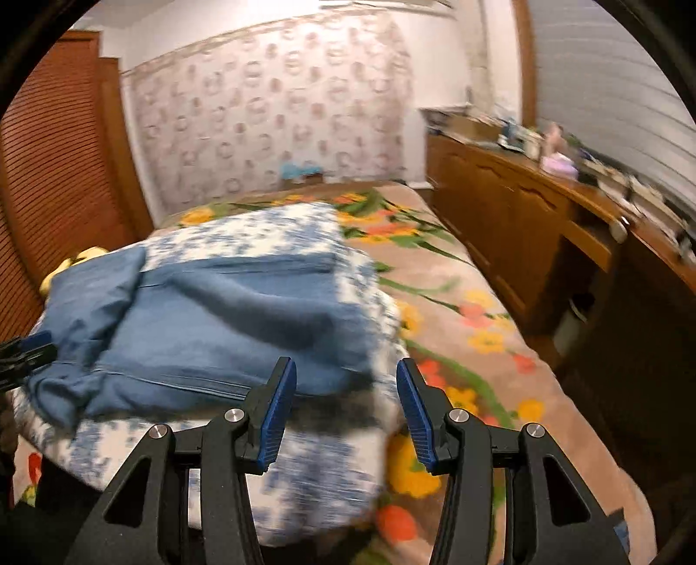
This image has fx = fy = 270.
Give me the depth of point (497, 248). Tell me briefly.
Looks like 3.9 ft.

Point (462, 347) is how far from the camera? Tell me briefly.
Close to 1.4 ft.

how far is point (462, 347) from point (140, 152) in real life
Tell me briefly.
Around 8.2 ft.

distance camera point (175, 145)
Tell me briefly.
Roughly 5.2 ft.

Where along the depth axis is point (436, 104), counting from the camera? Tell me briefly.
About 5.6 ft from the camera.

